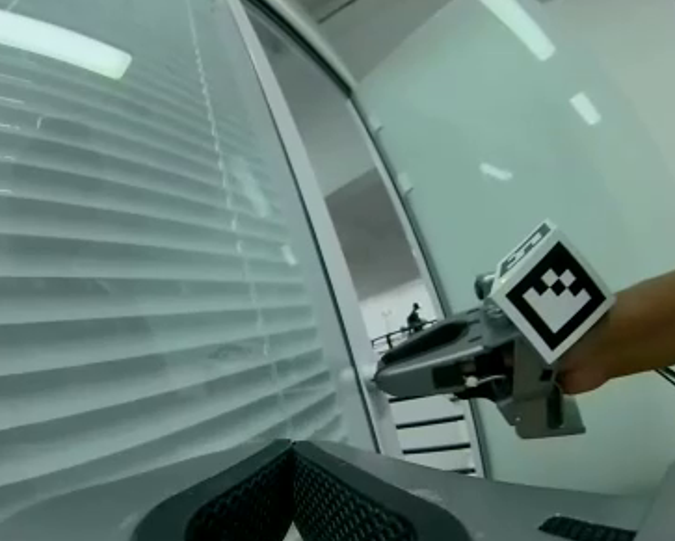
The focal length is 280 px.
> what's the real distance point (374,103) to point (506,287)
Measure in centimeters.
Roughly 161.6 cm.
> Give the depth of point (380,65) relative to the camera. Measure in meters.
I'd say 1.445 m.
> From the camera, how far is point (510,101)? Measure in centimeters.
Point (510,101) sits about 109.3 cm away.
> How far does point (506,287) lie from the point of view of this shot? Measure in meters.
Looks like 0.175 m.
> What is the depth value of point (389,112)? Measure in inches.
Roughly 56.6 in from the viewpoint.
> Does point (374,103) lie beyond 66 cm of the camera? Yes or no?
Yes
